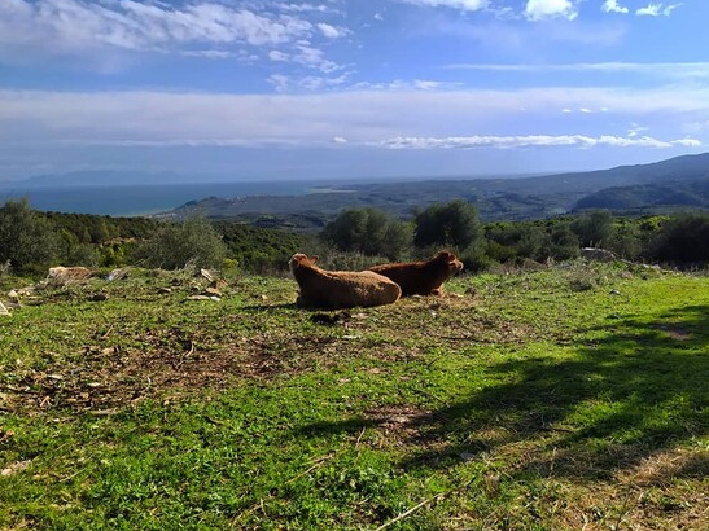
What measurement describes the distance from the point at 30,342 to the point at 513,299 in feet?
33.2

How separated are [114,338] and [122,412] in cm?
301

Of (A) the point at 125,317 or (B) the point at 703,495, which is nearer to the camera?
(B) the point at 703,495

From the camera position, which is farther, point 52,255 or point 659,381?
point 52,255

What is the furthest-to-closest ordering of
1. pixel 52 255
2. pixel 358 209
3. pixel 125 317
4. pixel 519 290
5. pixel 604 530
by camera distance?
pixel 358 209 > pixel 52 255 > pixel 519 290 > pixel 125 317 > pixel 604 530

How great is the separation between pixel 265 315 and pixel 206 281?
506cm

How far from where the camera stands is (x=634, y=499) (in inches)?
154

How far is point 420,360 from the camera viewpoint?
752 cm

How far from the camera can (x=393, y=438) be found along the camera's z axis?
5.00 meters

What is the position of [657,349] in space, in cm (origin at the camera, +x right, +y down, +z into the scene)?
(466, 129, 793)

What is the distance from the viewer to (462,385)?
6.38 m

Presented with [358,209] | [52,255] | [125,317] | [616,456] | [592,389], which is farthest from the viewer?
[358,209]

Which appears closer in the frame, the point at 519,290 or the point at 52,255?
the point at 519,290

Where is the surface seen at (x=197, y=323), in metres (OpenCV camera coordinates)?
(-2.83, 1.04, 9.50)

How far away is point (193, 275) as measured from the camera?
1670 cm

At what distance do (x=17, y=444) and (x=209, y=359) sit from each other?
288 cm

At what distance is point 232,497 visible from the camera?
394 cm

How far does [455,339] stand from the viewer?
8786mm

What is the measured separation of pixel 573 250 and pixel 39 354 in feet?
136

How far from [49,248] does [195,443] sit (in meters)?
33.1

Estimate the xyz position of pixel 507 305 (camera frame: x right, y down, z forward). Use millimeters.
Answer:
(3561, 921, 12062)

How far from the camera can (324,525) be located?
12.0 feet

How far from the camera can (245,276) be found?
19.0m
